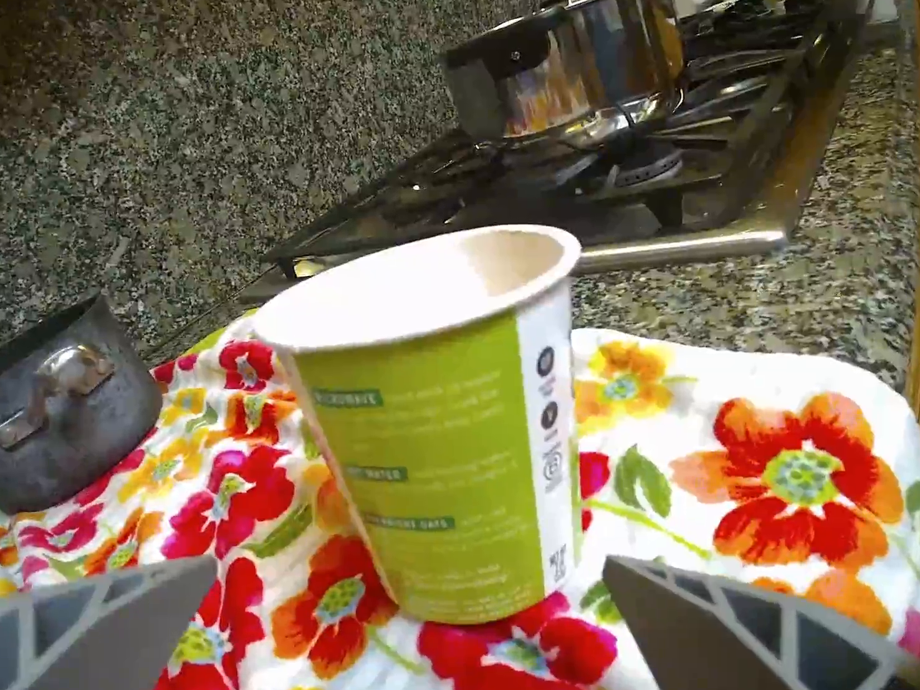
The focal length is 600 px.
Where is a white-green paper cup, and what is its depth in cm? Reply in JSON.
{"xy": [438, 419], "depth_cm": 13.4}
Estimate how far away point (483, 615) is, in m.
0.172
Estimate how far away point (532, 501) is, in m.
0.153
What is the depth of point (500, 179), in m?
0.521
